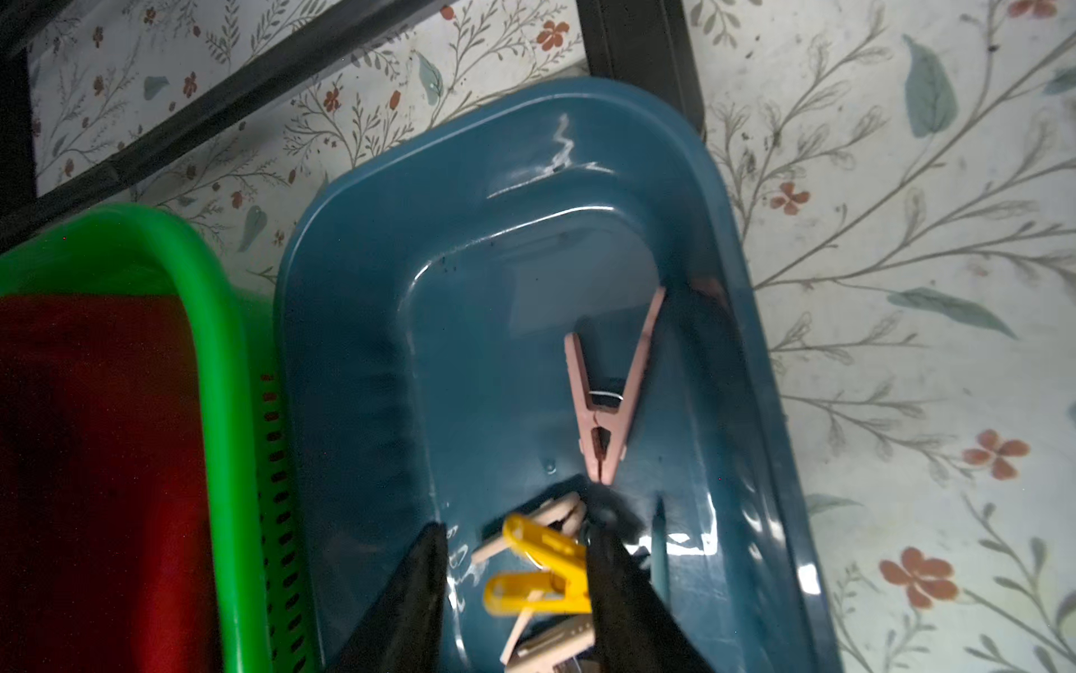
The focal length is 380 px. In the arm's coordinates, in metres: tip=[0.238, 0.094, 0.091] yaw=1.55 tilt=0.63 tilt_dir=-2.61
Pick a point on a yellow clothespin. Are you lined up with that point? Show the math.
Yellow clothespin: pixel (536, 540)
Going straight down, the gripper lands at: (585, 464)
Gap right in the picture: about -0.012 m
Gap up in the picture: about -0.019 m
Picture right, in the arm's axes = (cos(yaw), sin(yaw)) = (cos(1.55), sin(1.55)) = (0.021, 1.000)
Picture up, in the arm's axes = (-sin(yaw), cos(yaw)) = (-1.000, 0.021)
Move = gap right * picture right + gap up * picture up = -0.012 * (0.021, 1.000) + (-0.019) * (-1.000, 0.021) = (0.019, -0.012) m
Goal = tip + move = (0.238, 0.094) + (0.019, -0.012) = (0.257, 0.082) m
Length of the move = sqrt(0.019^2 + (-0.012)^2) = 0.022 m
Lined up (within 0.02 m)? 0.022 >= 0.02, so no
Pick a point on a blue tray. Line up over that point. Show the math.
Blue tray: pixel (510, 232)
Going straight down, the gripper lands at: (585, 464)
Gap right in the picture: about -0.034 m
Gap up in the picture: about 0.098 m
Picture right, in the arm's axes = (cos(yaw), sin(yaw)) = (cos(1.55), sin(1.55)) = (0.021, 1.000)
Picture up, in the arm's axes = (-sin(yaw), cos(yaw)) = (-1.000, 0.021)
Move = gap right * picture right + gap up * picture up = -0.034 * (0.021, 1.000) + 0.098 * (-1.000, 0.021) = (-0.099, -0.032) m
Goal = tip + move = (0.238, 0.094) + (-0.099, -0.032) = (0.139, 0.062) m
Length of the move = sqrt((-0.099)^2 + (-0.032)^2) = 0.104 m
Lined up already (within 0.02 m)? 0.104 >= 0.02, so no
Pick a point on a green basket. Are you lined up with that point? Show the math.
Green basket: pixel (129, 248)
Going straight down, the gripper lands at: (585, 464)
Gap right in the picture: about -0.162 m
Gap up in the picture: about 0.082 m
Picture right, in the arm's axes = (cos(yaw), sin(yaw)) = (cos(1.55), sin(1.55)) = (0.021, 1.000)
Picture up, in the arm's axes = (-sin(yaw), cos(yaw)) = (-1.000, 0.021)
Move = gap right * picture right + gap up * picture up = -0.162 * (0.021, 1.000) + 0.082 * (-1.000, 0.021) = (-0.085, -0.160) m
Goal = tip + move = (0.238, 0.094) + (-0.085, -0.160) = (0.153, -0.066) m
Length of the move = sqrt((-0.085)^2 + (-0.160)^2) = 0.181 m
Lined up (within 0.02 m)? 0.181 >= 0.02, so no
